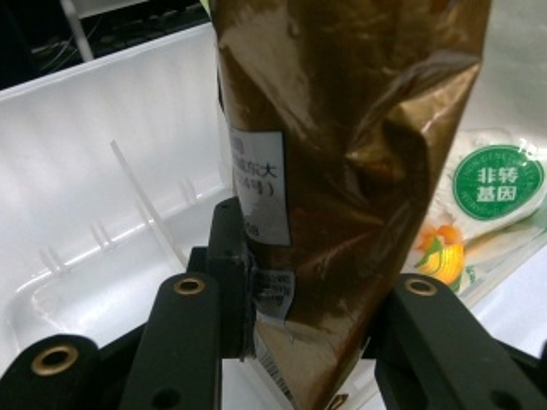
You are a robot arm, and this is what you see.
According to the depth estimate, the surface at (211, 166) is 20.6 cm from the camera.
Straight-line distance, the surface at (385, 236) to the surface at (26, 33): 162.2 cm.
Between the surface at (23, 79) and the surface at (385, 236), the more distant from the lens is the surface at (23, 79).
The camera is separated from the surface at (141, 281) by 18.1 cm.
